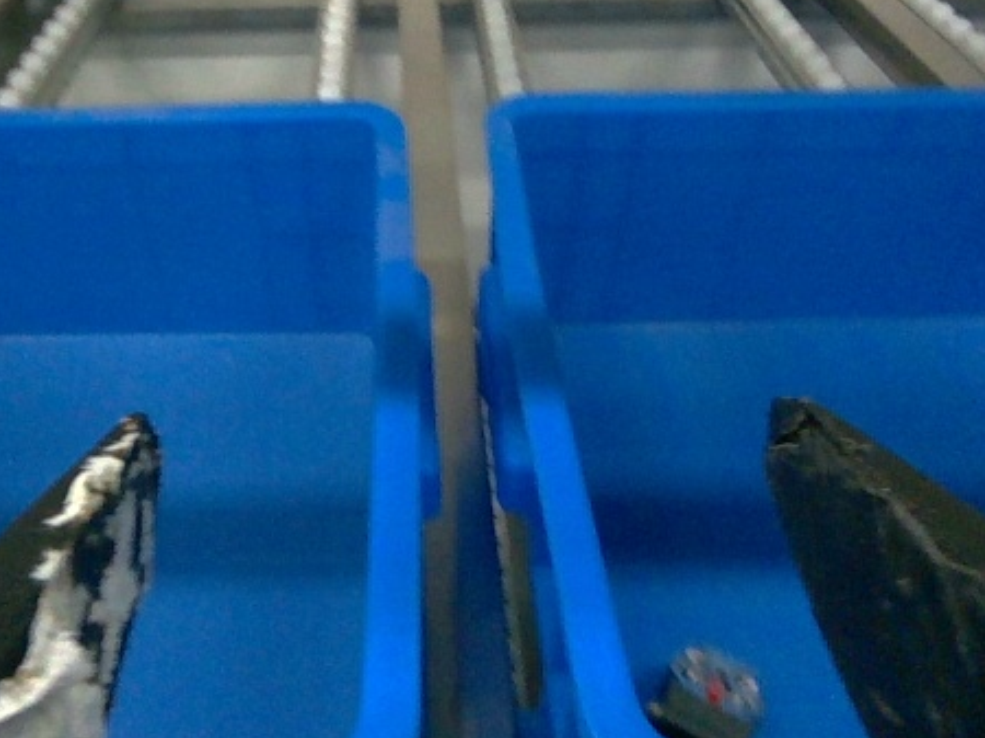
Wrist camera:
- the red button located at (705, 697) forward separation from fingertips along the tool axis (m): 0.138
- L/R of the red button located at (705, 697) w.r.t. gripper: right
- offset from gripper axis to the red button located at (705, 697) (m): 0.117 right, 0.267 down
